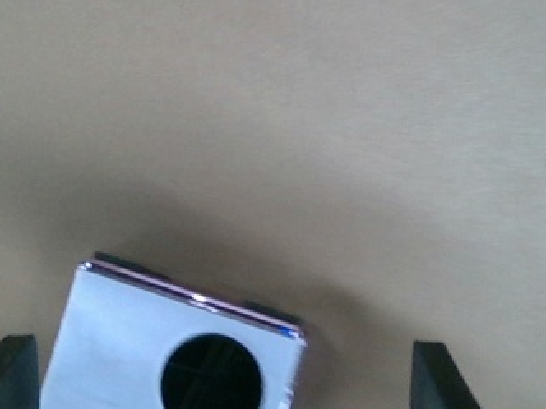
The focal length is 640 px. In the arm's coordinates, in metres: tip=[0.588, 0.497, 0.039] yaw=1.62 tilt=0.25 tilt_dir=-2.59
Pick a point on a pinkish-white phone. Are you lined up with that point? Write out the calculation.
Pinkish-white phone: pixel (171, 393)
Going straight down, the gripper lands at: (242, 338)
Offset right in the image: about -0.021 m
Offset up in the image: about -0.015 m
Image right, in the arm's axes = (cos(yaw), sin(yaw)) = (cos(1.62), sin(1.62)) = (-0.049, 0.999)
Image up, in the arm's axes = (-sin(yaw), cos(yaw)) = (-0.999, -0.049)
Move = offset right * image right + offset up * image up = -0.021 * (-0.049, 0.999) + (-0.015) * (-0.999, -0.049) = (0.016, -0.020) m
Target = tip + move = (0.588, 0.497) + (0.016, -0.020) = (0.604, 0.477) m
Distance to move = sqrt(0.016^2 + (-0.020)^2) = 0.026 m
Lined up (within 0.02 m)? 0.026 >= 0.02, so no
